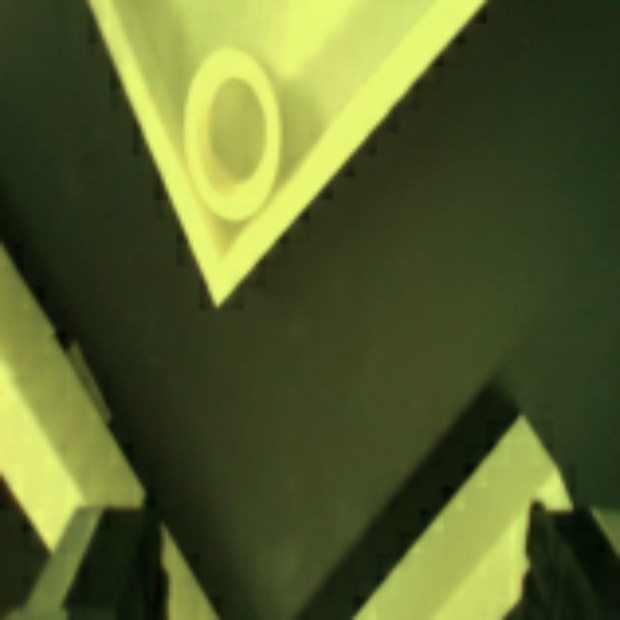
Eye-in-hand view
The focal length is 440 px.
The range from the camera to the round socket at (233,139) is 6.8 inches.
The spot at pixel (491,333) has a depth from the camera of 7.6 inches.
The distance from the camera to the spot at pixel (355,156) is 7.0 inches.
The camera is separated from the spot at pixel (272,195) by 6.3 inches.
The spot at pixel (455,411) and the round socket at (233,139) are 4.6 inches apart.
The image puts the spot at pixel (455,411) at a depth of 7.8 inches.
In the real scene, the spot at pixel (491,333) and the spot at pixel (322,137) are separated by 3.7 inches, point to point.
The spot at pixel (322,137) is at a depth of 6.1 inches.
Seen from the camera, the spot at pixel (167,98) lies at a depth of 6.3 inches.
